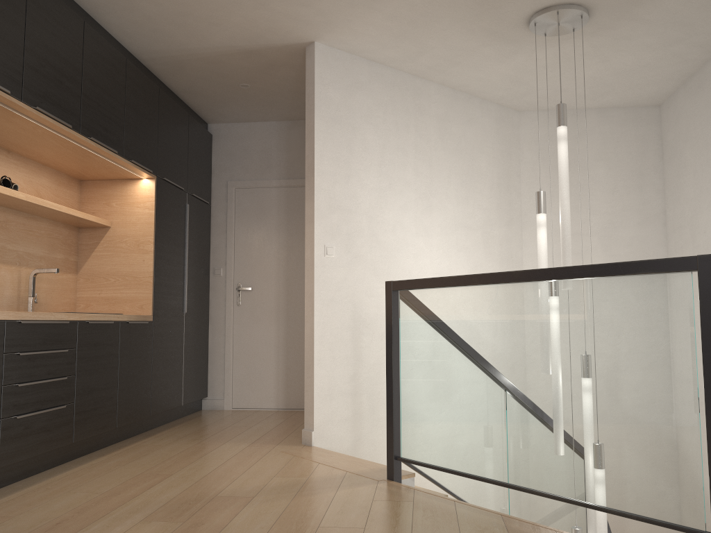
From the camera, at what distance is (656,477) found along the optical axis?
2.09 metres

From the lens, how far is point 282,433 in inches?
174

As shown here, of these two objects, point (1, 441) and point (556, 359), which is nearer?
point (556, 359)

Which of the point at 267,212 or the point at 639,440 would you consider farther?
the point at 267,212

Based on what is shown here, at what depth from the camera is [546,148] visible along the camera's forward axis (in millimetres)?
5540

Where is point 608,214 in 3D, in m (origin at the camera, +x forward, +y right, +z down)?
(5.43, 2.23, -0.46)

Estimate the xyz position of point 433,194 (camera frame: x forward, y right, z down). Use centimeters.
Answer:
(482, 61, -56)

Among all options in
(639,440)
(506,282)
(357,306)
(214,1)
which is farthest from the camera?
(357,306)

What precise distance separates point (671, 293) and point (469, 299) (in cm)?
89

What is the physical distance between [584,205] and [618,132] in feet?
2.36

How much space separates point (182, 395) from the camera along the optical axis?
5.07m

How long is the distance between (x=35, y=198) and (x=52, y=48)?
0.91 m

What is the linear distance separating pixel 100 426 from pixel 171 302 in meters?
1.31

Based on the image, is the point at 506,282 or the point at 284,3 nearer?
the point at 506,282

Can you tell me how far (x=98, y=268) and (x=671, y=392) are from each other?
3.94 m

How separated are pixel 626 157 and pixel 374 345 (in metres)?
2.96

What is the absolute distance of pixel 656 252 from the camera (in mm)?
5354

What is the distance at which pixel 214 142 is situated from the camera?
5.90 meters

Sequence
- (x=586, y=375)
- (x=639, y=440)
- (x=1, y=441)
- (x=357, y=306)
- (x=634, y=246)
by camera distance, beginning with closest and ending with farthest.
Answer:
(x=639, y=440) < (x=586, y=375) < (x=1, y=441) < (x=357, y=306) < (x=634, y=246)

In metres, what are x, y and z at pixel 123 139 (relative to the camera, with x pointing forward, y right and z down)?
(4.13, -1.56, -0.85)

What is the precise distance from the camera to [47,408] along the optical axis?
3288mm

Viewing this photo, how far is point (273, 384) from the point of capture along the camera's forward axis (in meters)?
5.62

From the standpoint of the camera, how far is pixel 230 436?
4.32 m
